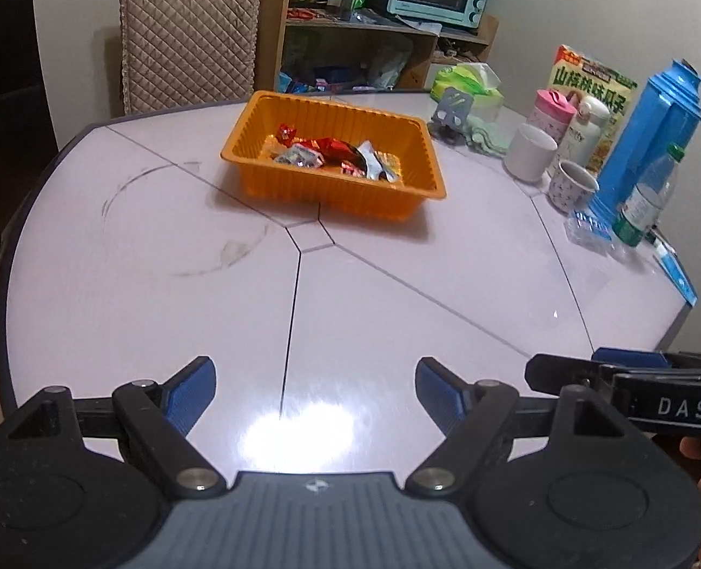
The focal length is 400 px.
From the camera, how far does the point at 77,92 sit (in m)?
1.10

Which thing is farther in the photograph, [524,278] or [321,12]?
[321,12]

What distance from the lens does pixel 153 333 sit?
353mm

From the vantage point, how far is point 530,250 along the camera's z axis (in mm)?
560

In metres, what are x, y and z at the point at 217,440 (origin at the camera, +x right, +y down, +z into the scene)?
(-0.108, 0.131, 0.305)

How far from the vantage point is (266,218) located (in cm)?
48.6

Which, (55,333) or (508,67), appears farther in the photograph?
(508,67)

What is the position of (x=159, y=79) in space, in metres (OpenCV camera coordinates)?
(-0.581, -0.633, 1.026)

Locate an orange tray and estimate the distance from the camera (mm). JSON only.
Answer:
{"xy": [267, 188], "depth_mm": 495}

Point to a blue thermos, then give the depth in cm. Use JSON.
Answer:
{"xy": [651, 140], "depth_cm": 51.0}

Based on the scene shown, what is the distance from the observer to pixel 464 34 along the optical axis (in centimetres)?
131.6

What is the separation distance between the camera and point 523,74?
130.6cm

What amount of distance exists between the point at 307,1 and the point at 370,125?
2.886 ft

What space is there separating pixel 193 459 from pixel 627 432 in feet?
0.29

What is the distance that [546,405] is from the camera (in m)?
0.09

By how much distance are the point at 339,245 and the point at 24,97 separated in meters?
2.96

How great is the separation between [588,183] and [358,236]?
1.543ft

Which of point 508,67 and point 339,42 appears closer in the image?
point 508,67

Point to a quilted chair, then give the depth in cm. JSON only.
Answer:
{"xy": [189, 37], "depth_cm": 98.3}

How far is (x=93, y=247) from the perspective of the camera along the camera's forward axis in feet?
1.30
